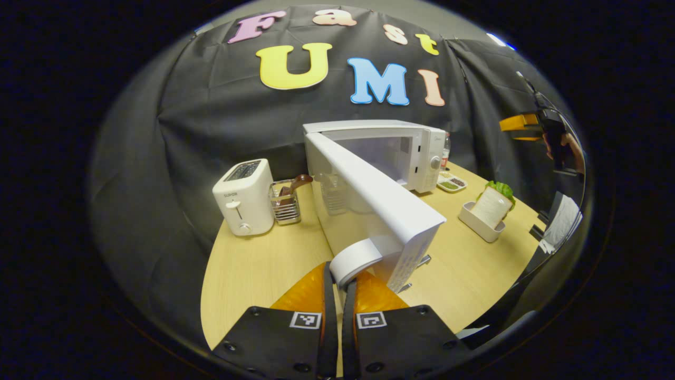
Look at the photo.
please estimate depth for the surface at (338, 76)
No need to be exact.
Close to 61 centimeters.
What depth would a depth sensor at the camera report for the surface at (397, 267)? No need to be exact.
Looks like 10 centimeters.
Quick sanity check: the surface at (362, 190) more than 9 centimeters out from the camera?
yep
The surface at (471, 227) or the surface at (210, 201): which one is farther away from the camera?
The surface at (210, 201), it's more distant.
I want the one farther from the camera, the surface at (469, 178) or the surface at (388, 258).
the surface at (469, 178)
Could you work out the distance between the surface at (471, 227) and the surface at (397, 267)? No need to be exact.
Roughly 47 centimeters in a straight line.
